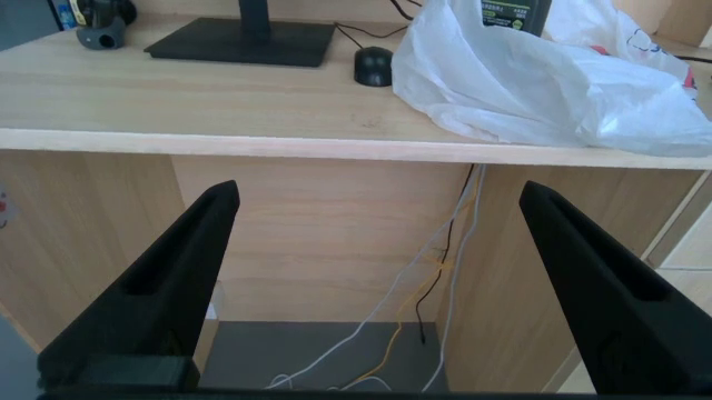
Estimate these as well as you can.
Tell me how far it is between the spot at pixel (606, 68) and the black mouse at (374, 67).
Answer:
249 millimetres.
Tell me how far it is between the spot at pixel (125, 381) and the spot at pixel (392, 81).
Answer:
387 millimetres.
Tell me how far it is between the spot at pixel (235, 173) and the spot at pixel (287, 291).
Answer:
451 millimetres.
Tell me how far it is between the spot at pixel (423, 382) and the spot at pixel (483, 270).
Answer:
463 millimetres.
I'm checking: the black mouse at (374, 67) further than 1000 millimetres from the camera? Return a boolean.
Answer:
False
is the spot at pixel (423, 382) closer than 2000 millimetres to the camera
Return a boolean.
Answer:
True
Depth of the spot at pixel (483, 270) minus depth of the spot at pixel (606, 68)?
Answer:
628 millimetres.
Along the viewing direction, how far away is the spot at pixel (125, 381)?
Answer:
61 millimetres.
